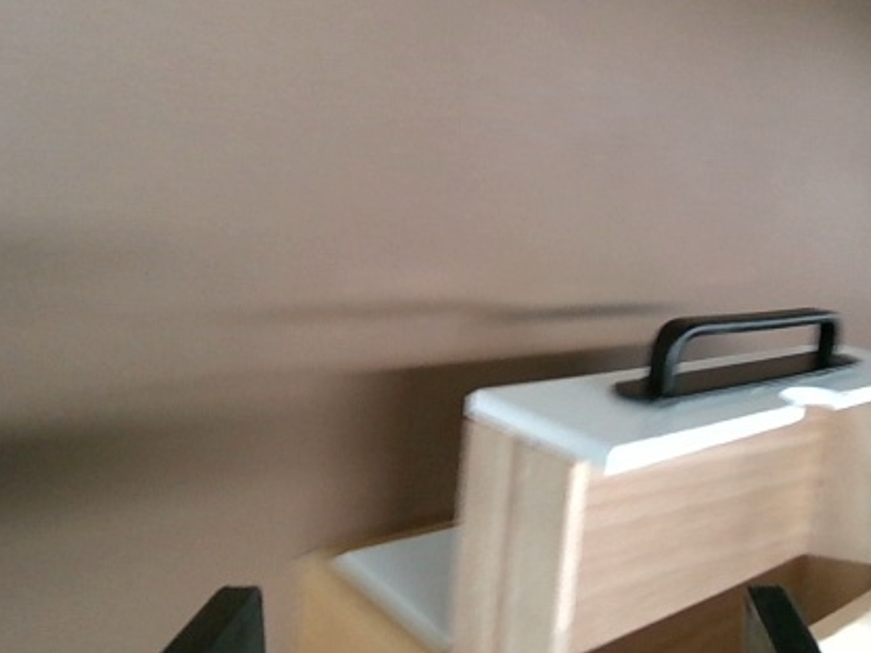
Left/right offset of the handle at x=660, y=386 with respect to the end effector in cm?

Right by 5.6 centimeters

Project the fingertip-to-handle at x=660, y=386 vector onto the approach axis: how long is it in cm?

20.1 centimeters

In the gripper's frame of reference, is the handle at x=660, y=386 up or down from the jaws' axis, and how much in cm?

Up by 0.4 centimeters

